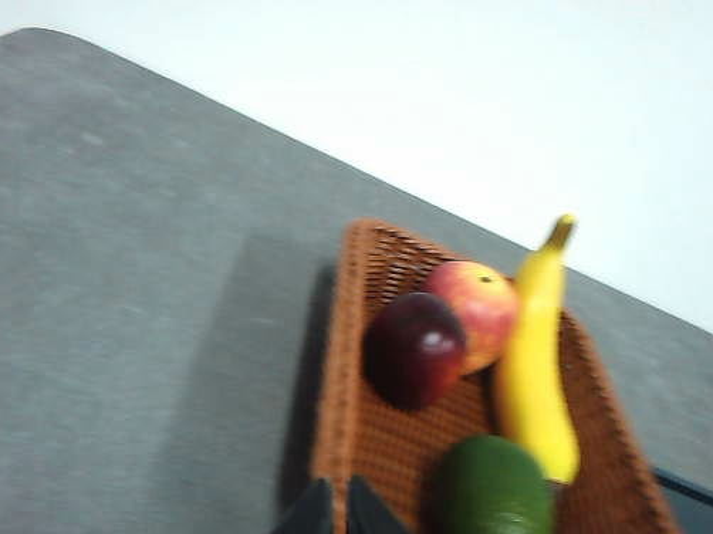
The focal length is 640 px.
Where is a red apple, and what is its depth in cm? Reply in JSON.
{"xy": [476, 306], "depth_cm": 40.1}
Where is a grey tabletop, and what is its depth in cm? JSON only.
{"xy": [74, 355], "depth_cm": 32.2}
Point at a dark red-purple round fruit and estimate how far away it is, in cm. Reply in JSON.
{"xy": [415, 350], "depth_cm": 35.9}
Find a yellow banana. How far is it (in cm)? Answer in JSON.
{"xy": [536, 377], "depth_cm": 40.2}
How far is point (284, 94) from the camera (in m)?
0.674
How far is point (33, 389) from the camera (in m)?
0.296
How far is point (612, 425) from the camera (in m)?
0.389
